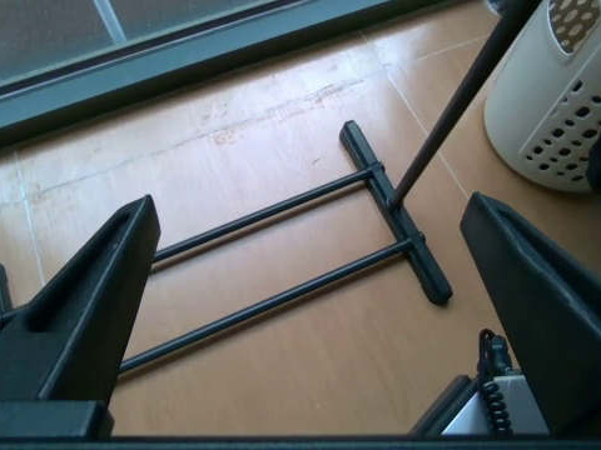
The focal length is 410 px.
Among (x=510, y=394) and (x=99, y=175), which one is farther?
(x=99, y=175)

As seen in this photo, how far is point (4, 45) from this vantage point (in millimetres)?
737

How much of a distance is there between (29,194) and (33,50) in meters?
0.283

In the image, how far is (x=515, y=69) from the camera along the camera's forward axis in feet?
2.423

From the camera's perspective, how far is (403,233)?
0.776m

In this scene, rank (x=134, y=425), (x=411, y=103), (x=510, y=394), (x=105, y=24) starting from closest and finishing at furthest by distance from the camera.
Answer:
1. (x=510, y=394)
2. (x=134, y=425)
3. (x=105, y=24)
4. (x=411, y=103)

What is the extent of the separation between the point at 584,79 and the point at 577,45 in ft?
0.157

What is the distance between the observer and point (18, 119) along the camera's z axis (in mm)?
786

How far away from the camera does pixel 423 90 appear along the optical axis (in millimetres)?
931

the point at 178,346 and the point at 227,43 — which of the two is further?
the point at 227,43

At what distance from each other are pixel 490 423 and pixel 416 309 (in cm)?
30.5

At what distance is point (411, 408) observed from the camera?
0.696 metres

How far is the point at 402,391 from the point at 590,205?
0.548 metres

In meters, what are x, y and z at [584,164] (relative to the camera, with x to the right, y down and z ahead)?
(0.492, -0.106, 0.724)

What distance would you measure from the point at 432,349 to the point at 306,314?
232 millimetres

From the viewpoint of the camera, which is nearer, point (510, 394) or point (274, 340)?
point (510, 394)

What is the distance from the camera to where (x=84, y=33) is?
0.787m

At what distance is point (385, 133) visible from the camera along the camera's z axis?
2.904ft

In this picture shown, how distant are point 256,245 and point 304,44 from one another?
19.61 inches

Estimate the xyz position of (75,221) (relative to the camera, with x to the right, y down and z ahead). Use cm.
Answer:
(-44.2, -0.6, 77.9)

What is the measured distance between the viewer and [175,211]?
2.612ft

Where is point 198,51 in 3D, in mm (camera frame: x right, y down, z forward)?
(-220, -373, 865)

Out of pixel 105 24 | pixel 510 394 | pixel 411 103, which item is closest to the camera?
pixel 510 394
